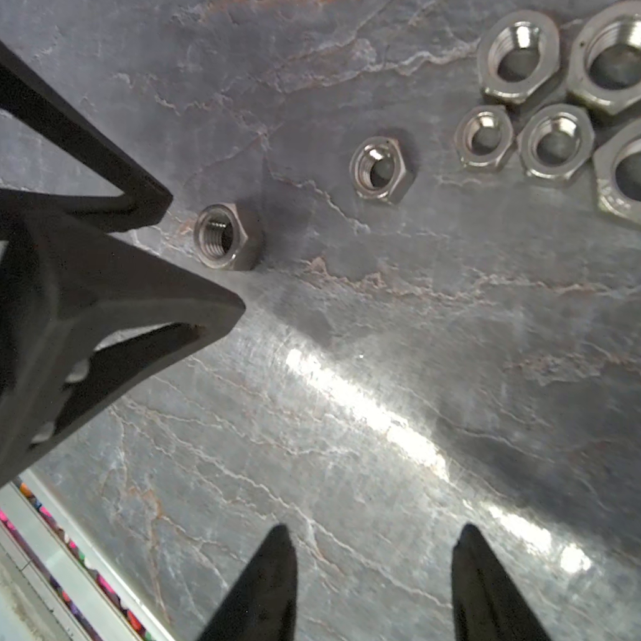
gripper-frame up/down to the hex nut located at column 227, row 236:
4.0cm up.
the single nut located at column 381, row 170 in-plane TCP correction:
0.3cm right, 6.6cm up.
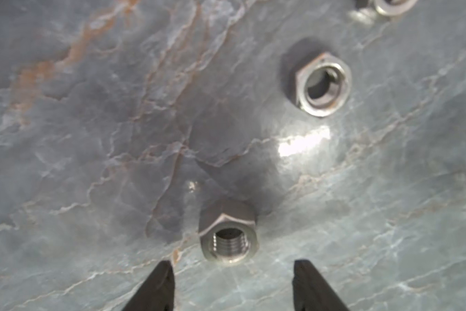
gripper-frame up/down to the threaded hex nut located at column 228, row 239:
0.2cm up.
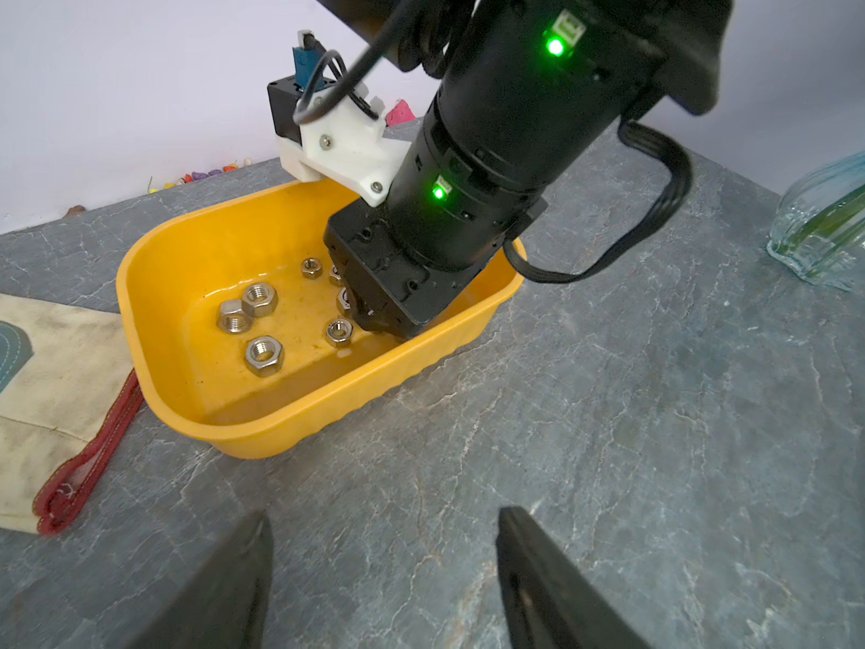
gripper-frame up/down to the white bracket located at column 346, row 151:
7.6cm up.
